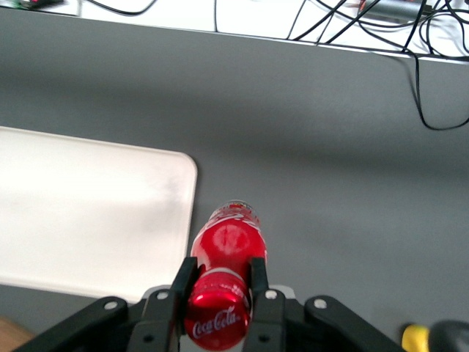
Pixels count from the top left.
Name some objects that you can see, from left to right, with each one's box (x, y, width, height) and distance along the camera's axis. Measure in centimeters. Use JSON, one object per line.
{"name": "white tray", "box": [0, 127, 196, 175], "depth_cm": 48.1}
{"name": "black cable", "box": [419, 10, 50, 50], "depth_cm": 48.4}

